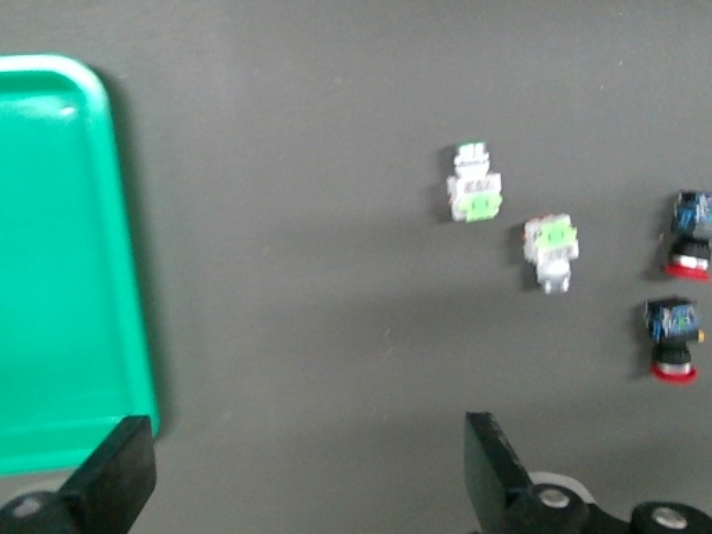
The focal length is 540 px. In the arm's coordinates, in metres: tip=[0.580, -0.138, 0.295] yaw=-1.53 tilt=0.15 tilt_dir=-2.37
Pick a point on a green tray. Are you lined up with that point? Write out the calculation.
Green tray: at (24, 352)
Spot straight below the gripper: (297, 251)
Gap right in the image ~ -0.236 m
Gap up in the image ~ -0.079 m
Image right, in the arm's axes = (cos(yaw), sin(yaw)) = (cos(-1.53), sin(-1.53)) = (0.041, -0.999)
Image up, in the arm's axes = (-sin(yaw), cos(yaw)) = (0.999, 0.041)
Move = gap right * image right + gap up * image up = -0.236 * (0.041, -0.999) + (-0.079) * (0.999, 0.041) = (-0.089, 0.233) m
Goal = tip + move = (0.580, -0.138) + (-0.089, 0.233) = (0.491, 0.095) m
Length of the move = sqrt((-0.089)**2 + 0.233**2) = 0.249 m
Lined up (within 0.02 m)? 0.249 >= 0.02, so no
